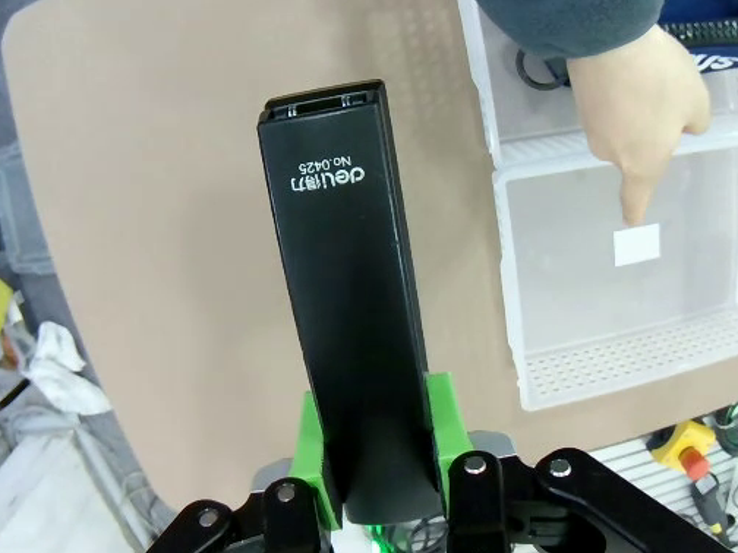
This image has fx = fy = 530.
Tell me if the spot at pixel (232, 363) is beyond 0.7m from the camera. No
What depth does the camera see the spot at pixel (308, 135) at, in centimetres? 10.7
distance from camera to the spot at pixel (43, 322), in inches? 57.2
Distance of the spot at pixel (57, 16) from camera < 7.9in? No
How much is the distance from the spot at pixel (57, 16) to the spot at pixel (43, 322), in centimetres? 134.3
